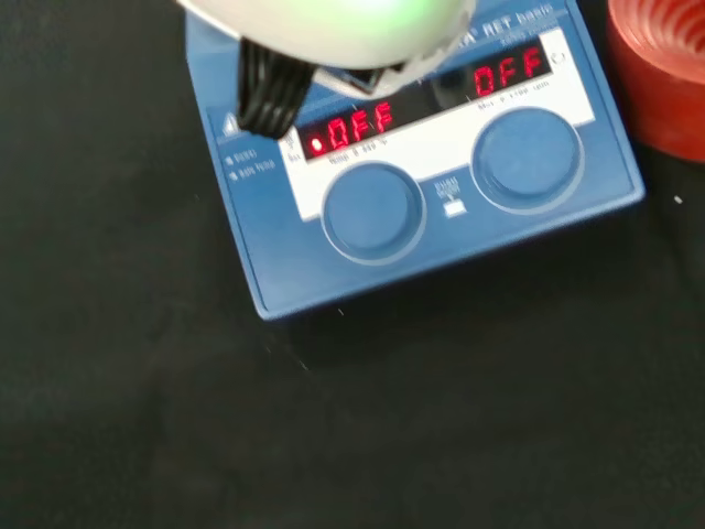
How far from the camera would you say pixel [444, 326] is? ~28.5 cm
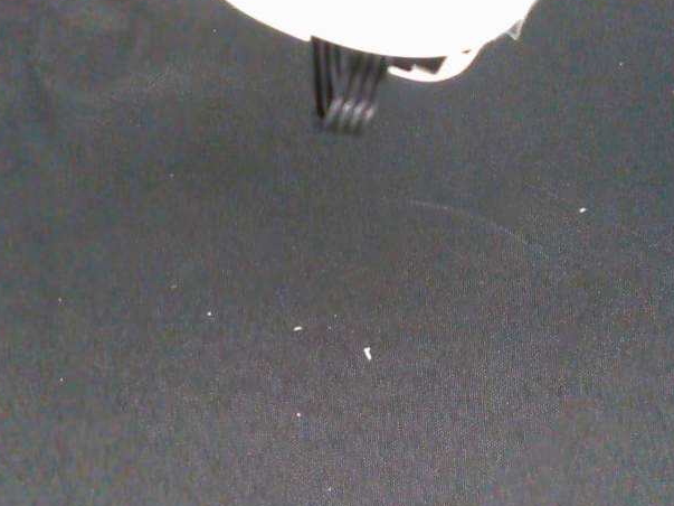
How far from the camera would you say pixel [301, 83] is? ~21.8 cm
